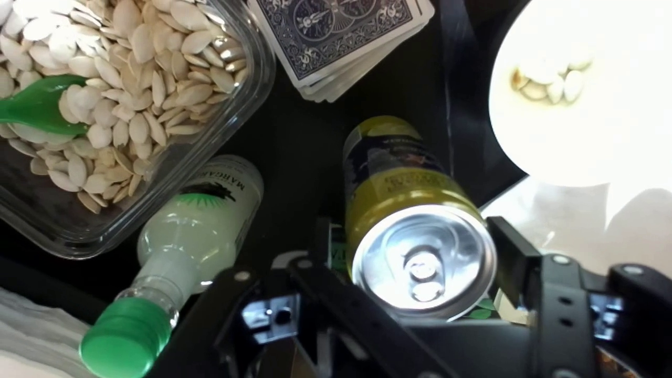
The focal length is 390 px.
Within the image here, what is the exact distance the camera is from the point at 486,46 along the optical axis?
25.0cm

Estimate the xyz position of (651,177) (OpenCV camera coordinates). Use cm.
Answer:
(22.8, -1.0, 28.1)

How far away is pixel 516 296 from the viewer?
0.135 meters

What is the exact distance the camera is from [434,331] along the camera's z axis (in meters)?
0.093

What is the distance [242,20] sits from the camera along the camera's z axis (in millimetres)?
201

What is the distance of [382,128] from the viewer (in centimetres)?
22.7

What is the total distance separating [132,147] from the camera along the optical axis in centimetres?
23.3

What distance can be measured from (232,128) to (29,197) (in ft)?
0.465

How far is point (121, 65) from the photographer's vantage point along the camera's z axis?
0.204 m

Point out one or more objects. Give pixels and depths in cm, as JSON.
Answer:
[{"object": "green-capped bottle", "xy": [205, 220], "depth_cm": 19.3}]

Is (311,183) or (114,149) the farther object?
(311,183)

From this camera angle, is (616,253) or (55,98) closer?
(55,98)

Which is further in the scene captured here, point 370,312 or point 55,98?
point 55,98

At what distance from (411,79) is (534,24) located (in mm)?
77

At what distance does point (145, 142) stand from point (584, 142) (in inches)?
10.45

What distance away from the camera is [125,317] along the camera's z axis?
136 mm

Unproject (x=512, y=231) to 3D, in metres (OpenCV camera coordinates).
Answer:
(0.066, 0.015, 0.145)

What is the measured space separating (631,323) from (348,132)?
195 mm
